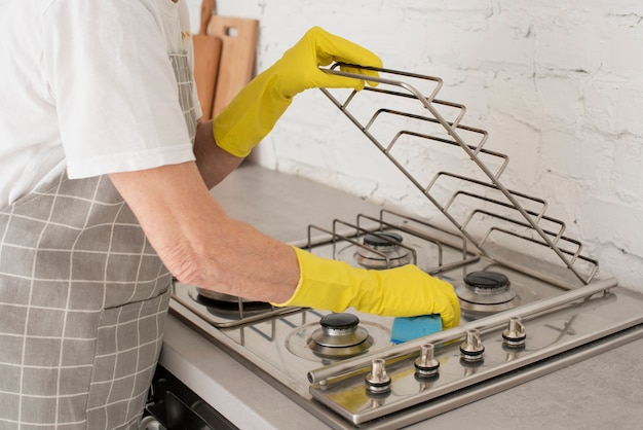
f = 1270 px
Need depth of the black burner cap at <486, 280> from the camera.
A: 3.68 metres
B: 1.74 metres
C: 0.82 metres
B
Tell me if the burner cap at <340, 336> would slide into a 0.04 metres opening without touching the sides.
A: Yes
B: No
B
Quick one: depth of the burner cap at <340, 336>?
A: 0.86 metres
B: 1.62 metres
B
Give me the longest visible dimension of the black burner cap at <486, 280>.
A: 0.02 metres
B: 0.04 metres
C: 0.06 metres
C
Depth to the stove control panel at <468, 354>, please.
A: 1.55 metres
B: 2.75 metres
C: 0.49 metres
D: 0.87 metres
A
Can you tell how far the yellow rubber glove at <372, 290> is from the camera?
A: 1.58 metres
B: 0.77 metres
A
